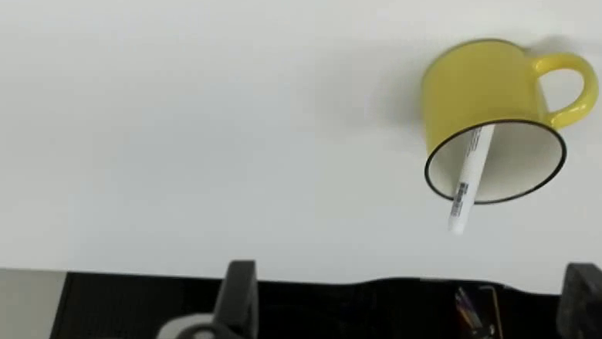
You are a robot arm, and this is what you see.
**Question:** how far is the spot at (492, 93) from the table near (156, 128) in real life
a: 11.1 in
b: 6.6 in
**Answer:** a

**Question:** Of the white marker near (470, 179) and the table near (156, 128), which is a longer way from the camera?
a: the white marker
b: the table
**Answer:** b

**Question:** Looking at this photo, what's the depth of the yellow mug near (478, 85)?
a: 7.3 in
b: 15.4 in
**Answer:** b

**Question:** Work out how far the spot at (113, 211) is from the camera's viewpoint.
a: 7.0 in
b: 24.0 in
c: 13.0 in
d: 3.8 in
**Answer:** b

